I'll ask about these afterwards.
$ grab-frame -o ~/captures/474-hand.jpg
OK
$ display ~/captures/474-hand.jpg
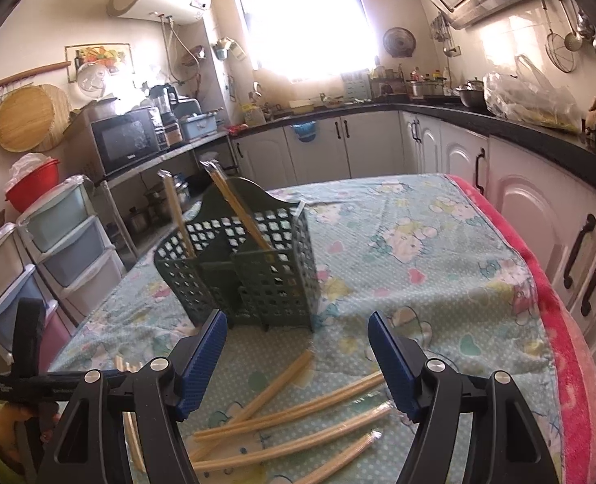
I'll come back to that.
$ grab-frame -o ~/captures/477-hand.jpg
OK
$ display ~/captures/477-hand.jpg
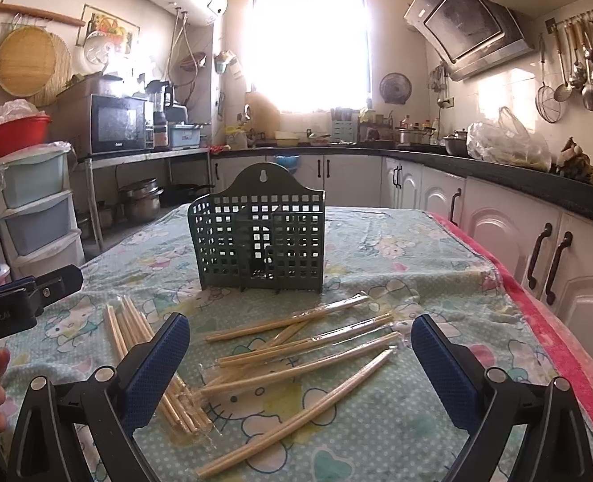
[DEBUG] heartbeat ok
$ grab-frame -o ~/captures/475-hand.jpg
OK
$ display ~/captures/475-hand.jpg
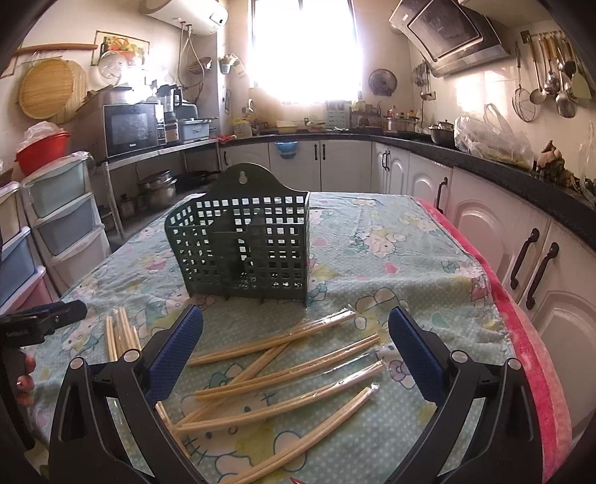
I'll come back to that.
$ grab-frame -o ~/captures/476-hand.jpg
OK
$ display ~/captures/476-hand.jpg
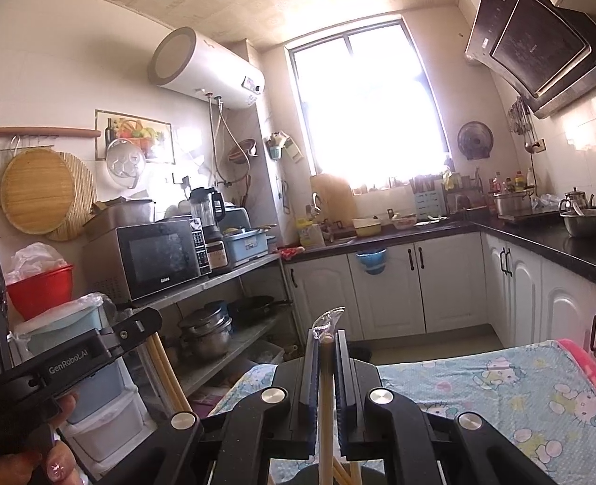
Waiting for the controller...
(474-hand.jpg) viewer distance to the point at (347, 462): 5.1 inches
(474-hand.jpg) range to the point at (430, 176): 23.1 inches
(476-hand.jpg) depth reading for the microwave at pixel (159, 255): 40.5 inches
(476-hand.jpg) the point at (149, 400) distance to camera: 33.9 inches
